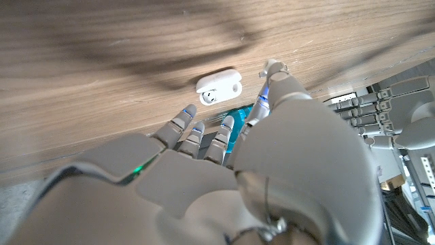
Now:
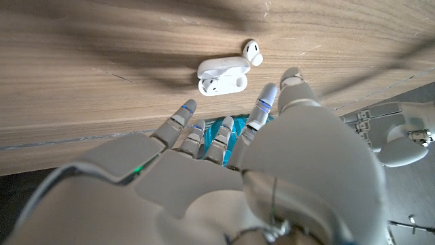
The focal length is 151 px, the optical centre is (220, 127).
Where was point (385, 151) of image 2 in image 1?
[407, 133]
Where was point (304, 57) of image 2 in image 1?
[299, 52]
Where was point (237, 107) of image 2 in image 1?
[246, 99]
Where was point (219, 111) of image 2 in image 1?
[229, 105]
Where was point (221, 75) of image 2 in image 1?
[217, 86]
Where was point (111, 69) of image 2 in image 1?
[132, 98]
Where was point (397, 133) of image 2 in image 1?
[423, 112]
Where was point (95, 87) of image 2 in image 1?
[124, 110]
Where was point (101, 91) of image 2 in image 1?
[129, 112]
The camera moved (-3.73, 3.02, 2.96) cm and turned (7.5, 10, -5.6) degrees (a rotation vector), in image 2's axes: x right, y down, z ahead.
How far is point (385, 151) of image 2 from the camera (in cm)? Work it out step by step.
Same point in image 1: (407, 133)
Lens distortion: small
Corrected for the turn = (407, 133) rotated by (-7.5, -10, 5.6) degrees = (352, 165)
Disparity in x = 352 − 385 = -33 px
Pixels from centre = 352 − 220 = 132 px
Depth = (focal length × move right − pixels from centre × move ahead) ÷ disparity = (151 × (-3.73) − 132 × 2.96) ÷ (-33) = (-563.23 − 390.72) ÷ (-33) = -953.95 ÷ (-33) = 28.9 cm
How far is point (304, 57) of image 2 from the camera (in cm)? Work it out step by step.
Same point in image 1: (299, 52)
Lens distortion: small, but non-square pixels can throw off triangulation
Depth by eye ≈ 20.4 cm
